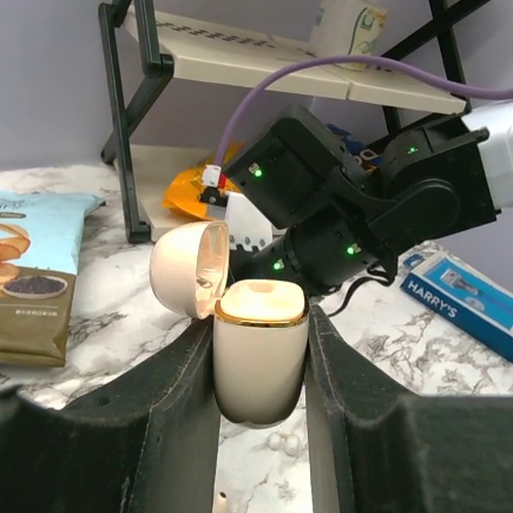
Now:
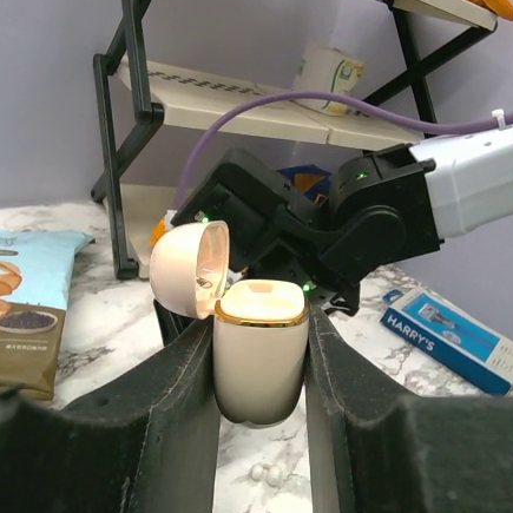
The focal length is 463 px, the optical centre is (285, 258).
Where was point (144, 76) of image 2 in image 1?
[152, 25]
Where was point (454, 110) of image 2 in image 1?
[483, 63]
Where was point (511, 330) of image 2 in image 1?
out of view
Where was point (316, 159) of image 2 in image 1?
[335, 117]
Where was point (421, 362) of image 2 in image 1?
[443, 329]
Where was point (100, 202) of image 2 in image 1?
[111, 163]
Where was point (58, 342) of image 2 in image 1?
[69, 308]
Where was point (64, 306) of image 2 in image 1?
[74, 270]
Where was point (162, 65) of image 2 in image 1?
[171, 15]
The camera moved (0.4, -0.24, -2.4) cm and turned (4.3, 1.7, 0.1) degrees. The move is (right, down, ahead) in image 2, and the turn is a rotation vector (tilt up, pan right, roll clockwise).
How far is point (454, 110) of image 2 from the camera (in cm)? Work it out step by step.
Match in image 1: (483, 63)
Lens distortion: small
Corrected for the turn = (483, 63) rotated by (-4.3, -1.7, -0.1) degrees = (461, 104)
Disparity in x = 461 - 454 = 7 px, too small to triangulate
Depth ~ 81.1 cm
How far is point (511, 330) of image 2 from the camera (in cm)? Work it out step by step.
Match in image 1: out of view, so can't triangulate
Depth ~ 79.8 cm
